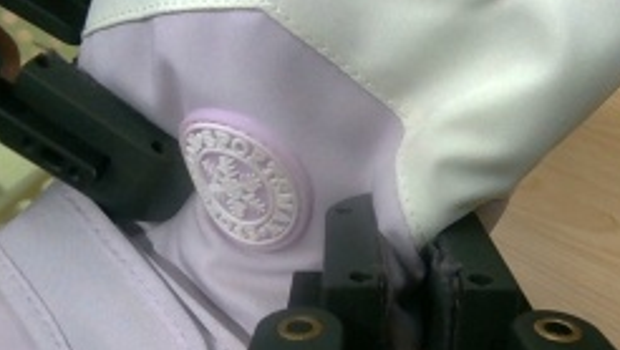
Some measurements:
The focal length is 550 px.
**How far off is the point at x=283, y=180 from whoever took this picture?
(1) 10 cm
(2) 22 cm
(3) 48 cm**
(1)

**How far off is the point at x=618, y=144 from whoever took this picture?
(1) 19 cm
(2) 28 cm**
(2)

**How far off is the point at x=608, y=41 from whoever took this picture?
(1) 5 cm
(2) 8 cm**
(2)

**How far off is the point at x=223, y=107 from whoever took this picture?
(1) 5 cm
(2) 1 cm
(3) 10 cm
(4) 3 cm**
(3)

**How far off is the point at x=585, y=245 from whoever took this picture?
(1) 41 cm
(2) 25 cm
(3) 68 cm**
(2)

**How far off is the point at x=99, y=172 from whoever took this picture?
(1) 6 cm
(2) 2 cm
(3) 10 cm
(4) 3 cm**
(3)

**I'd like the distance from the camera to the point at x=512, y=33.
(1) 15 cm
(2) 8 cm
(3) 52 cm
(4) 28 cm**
(2)

